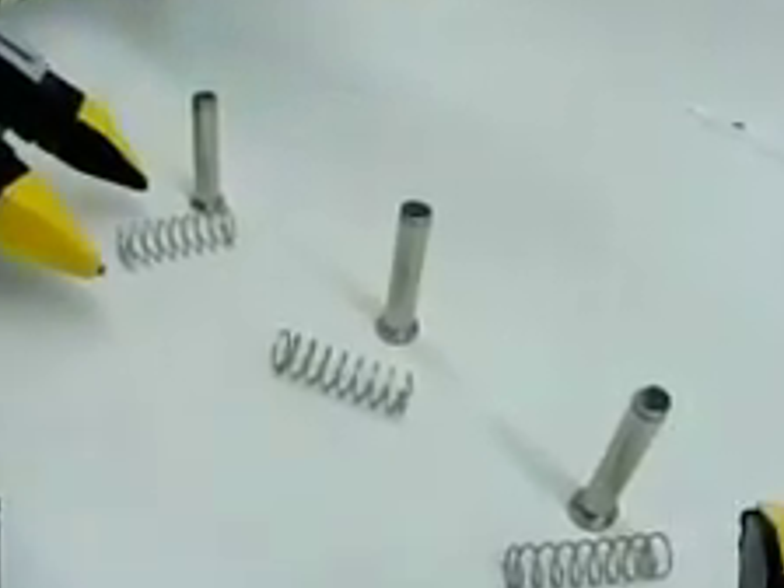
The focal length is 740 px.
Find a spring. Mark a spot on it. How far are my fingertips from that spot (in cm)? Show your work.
Where the fingertips would meet: at (379, 527), depth ≈ 12.5 cm
Spring: at (313, 362), depth ≈ 27.5 cm
Forward = object depth − fingertip depth = 27.5 − 12.5 = 15.0 cm
Right of the fingertips ≈ -2.1 cm
Down from the fingertips ≈ 0.4 cm
Total distance = √(forward² + right² + down²) = √(15.0² + (-2.1)² + 0.4²) = 15.2 cm
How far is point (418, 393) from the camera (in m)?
0.267
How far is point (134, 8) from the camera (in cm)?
58.4
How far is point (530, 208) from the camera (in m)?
0.381
